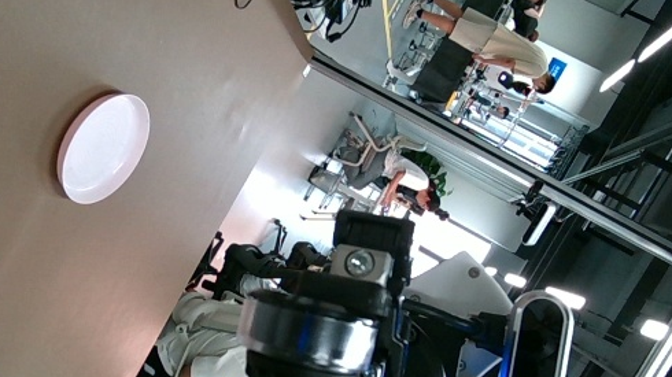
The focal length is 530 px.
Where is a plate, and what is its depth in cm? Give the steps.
Location: (104, 141)
Endpoints: (69, 196), (136, 96)
Size in pixels = √((136 − 69)² + (196 − 96)²) = 120 px
Physical size ≈ 18.2 cm
Depth = focal length × physical size / size in pixels = 530 × 18.2 / 120 = 80.4 cm
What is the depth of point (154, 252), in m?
1.21
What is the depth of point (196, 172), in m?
1.20
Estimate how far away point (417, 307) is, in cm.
26.0
